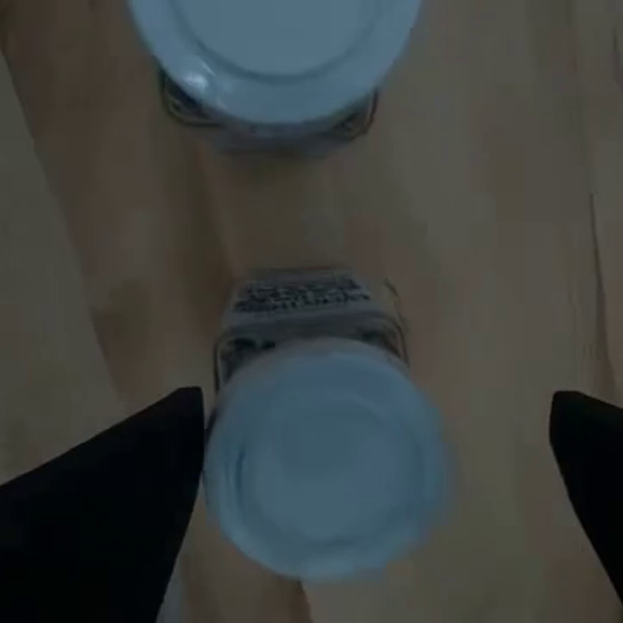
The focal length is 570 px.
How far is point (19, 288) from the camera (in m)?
0.191
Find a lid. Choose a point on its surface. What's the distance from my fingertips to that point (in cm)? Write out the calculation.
Where the fingertips would meet: at (389, 410), depth ≈ 10.9 cm
Lid: at (324, 473), depth ≈ 10.1 cm
Forward = object depth - fingertip depth = 10.1 - 10.9 = -0.8 cm
Right of the fingertips ≈ -1.2 cm
Down from the fingertips ≈ 1.0 cm
Straight-line distance = √(forward² + right² + down²) = √((-0.8)² + (-1.2)² + 1.0²) = 1.8 cm
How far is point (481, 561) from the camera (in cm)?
23.5
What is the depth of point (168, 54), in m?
0.083
